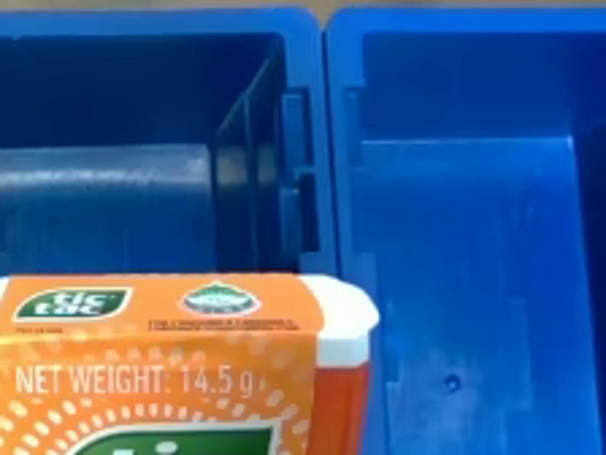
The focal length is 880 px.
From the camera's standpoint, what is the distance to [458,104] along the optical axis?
214mm

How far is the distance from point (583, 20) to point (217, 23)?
2.71 inches

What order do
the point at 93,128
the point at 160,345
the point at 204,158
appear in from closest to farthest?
the point at 160,345 → the point at 93,128 → the point at 204,158

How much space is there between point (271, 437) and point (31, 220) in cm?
15.6

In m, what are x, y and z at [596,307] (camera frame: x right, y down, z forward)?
(0.075, 0.021, 0.248)

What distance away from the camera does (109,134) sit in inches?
8.39

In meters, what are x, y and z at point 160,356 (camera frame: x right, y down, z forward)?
(-0.012, 0.011, 0.074)

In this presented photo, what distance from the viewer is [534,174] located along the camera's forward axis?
0.25 meters

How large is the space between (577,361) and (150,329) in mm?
195

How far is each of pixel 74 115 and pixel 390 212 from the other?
91 mm

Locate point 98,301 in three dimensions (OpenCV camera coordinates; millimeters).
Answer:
(-19, 7, 80)

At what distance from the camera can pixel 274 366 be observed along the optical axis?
7.6 centimetres

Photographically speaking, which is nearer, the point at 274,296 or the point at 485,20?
the point at 274,296

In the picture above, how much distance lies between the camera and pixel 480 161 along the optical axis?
0.25 meters

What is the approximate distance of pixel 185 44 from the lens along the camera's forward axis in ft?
0.52

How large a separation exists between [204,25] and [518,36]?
6.0cm

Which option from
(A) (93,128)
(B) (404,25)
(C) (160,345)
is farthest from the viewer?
(A) (93,128)

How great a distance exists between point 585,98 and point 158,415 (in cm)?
17.1

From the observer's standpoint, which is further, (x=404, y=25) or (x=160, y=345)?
(x=404, y=25)

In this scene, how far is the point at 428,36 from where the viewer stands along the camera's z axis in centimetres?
16.8

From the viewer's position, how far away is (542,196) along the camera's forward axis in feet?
0.82

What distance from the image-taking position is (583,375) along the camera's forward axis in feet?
0.81

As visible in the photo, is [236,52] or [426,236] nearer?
[236,52]
